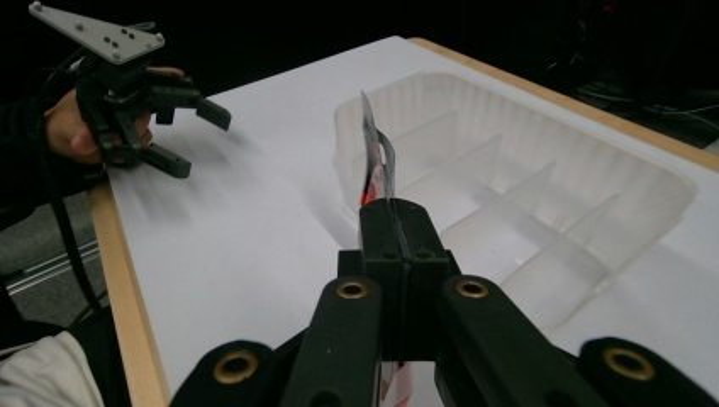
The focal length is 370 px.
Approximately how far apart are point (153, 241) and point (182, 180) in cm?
8.6

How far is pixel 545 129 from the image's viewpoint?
295 millimetres

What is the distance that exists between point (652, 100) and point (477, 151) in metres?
1.864

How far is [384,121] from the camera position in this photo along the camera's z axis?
35.4 centimetres

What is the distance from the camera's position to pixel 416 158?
36.4cm

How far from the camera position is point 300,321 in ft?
0.913

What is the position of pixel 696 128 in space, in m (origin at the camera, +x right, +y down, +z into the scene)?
(1.402, -0.312, 1.522)

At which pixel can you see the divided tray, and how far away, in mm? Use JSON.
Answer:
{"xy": [543, 170], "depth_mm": 292}

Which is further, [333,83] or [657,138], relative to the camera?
[333,83]

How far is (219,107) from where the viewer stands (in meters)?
0.410

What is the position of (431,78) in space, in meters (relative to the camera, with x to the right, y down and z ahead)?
(0.071, -0.121, 0.358)

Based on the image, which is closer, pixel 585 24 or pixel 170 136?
pixel 170 136

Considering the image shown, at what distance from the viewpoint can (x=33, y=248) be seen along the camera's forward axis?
129.9cm

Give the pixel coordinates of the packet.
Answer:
(375, 161)

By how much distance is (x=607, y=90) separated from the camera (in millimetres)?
1761

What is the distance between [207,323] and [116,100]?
22.4 centimetres

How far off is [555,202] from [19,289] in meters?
1.547

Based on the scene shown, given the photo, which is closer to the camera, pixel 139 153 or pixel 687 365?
pixel 687 365

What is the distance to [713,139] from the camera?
1.456 meters
